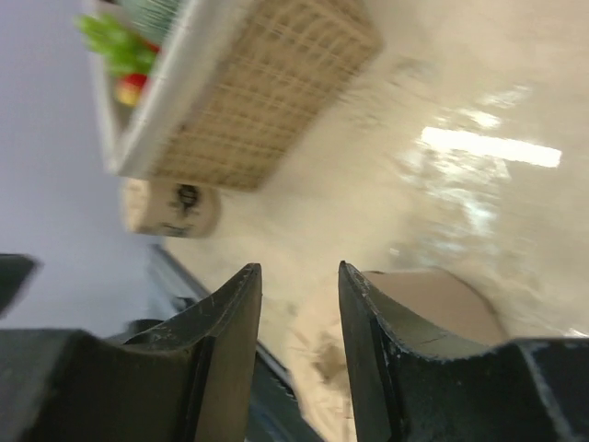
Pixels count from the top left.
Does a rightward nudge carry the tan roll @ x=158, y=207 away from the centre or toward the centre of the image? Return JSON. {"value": "toward the centre"}
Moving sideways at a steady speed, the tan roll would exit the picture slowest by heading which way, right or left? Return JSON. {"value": "right"}
